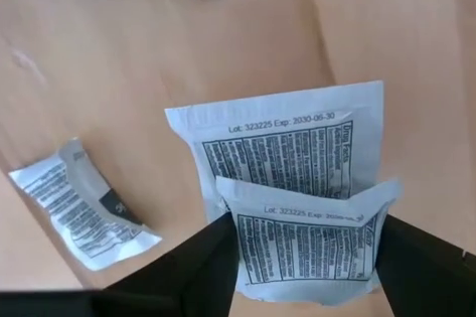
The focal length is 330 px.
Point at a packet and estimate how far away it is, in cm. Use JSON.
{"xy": [105, 234], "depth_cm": 13.9}
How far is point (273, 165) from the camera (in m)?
0.093
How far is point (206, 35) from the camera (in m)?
0.113
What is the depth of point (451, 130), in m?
0.128
